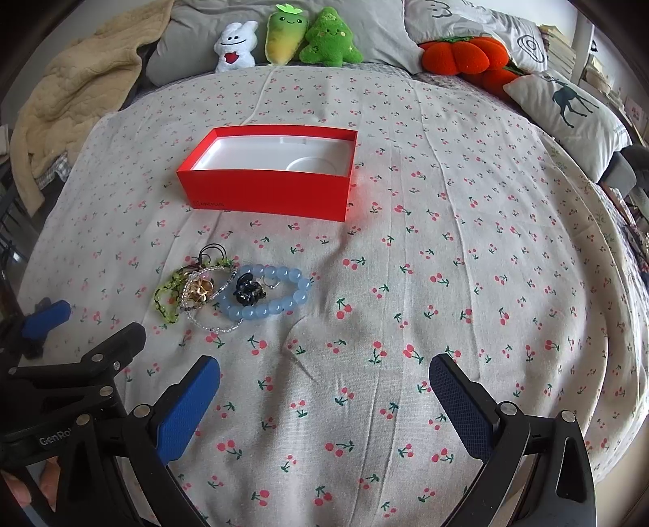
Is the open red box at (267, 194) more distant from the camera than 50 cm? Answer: no
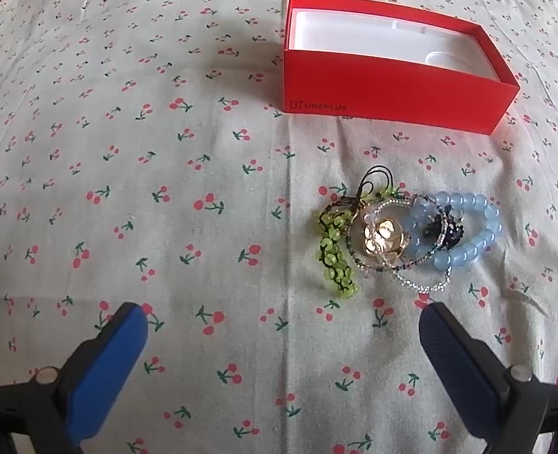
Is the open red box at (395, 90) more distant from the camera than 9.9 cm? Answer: yes
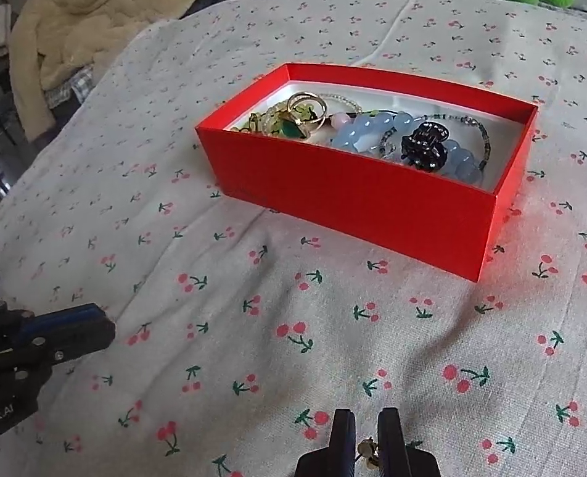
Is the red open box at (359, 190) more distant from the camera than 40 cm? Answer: no
